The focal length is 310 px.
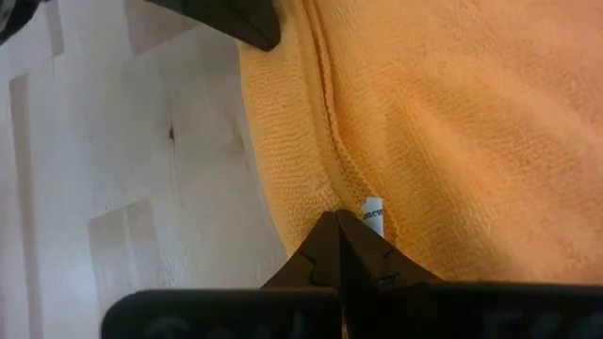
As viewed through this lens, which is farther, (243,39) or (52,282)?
(52,282)

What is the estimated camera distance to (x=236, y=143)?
124mm

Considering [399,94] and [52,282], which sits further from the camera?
[52,282]

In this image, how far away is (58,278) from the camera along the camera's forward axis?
138mm

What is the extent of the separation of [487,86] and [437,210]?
0.143ft

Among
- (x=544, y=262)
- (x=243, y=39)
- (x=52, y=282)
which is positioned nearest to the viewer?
(x=544, y=262)

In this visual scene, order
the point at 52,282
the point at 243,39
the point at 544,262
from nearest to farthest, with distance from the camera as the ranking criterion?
the point at 544,262 < the point at 243,39 < the point at 52,282

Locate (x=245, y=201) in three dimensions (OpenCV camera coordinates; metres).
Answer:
(-0.022, 0.012, 0.121)

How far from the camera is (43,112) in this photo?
15.5 cm

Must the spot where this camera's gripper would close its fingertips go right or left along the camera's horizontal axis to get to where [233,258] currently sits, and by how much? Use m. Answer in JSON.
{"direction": "left", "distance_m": 0.037}

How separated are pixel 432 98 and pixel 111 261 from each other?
146 mm

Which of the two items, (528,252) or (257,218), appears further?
(257,218)

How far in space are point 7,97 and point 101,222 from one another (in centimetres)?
9.6

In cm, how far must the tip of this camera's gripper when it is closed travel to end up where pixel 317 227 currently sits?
2.0

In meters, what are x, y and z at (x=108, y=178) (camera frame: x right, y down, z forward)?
(-0.089, 0.003, 0.139)

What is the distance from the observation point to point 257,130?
117 millimetres

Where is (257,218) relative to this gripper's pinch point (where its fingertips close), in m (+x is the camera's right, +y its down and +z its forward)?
(-0.028, 0.000, 0.009)

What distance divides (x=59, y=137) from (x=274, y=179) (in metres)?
0.118

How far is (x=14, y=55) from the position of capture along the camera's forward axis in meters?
0.166

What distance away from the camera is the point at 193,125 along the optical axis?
0.132m

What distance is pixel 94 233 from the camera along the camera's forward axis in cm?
13.7

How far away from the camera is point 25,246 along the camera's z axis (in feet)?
0.478

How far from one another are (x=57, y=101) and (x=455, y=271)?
194 mm

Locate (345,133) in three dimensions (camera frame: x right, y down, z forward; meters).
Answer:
(0.015, -0.014, 0.110)

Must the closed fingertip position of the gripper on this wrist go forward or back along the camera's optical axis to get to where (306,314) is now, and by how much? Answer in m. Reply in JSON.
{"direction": "back", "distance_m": 0.074}

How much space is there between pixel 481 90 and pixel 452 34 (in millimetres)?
22

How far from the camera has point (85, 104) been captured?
5.85 inches
